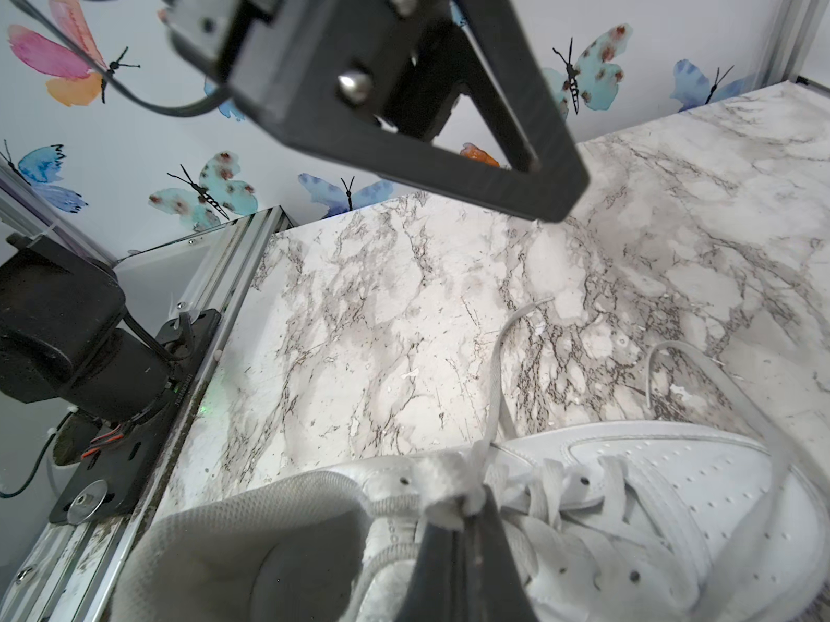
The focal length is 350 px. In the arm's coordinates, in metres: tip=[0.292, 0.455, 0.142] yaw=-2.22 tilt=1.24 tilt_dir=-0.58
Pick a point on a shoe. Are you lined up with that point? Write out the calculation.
Shoe: at (665, 522)
Going straight down, the gripper lands at: (506, 591)
Gap right in the picture ≈ 0.071 m
Gap up in the picture ≈ 0.011 m
Picture right, in the arm's axes = (cos(yaw), sin(yaw)) = (cos(-2.22), sin(-2.22)) = (-0.605, -0.797)
Picture up, in the arm's axes = (-sin(yaw), cos(yaw)) = (0.797, -0.605)
Move = gap right · picture right + gap up · picture up = 0.071 · (-0.605, -0.797) + 0.011 · (0.797, -0.605) = (-0.034, -0.063) m
Target = tip + move = (0.292, 0.455) + (-0.034, -0.063) = (0.258, 0.392) m
Length of the move = √((-0.034)² + (-0.063)²) = 0.072 m
Lined up (within 0.02 m)? 0.072 ≥ 0.02, so no
